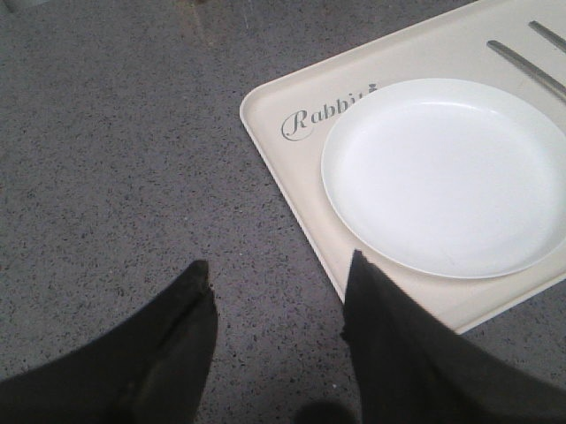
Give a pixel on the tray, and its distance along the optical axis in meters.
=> 292,189, 0.35 meters
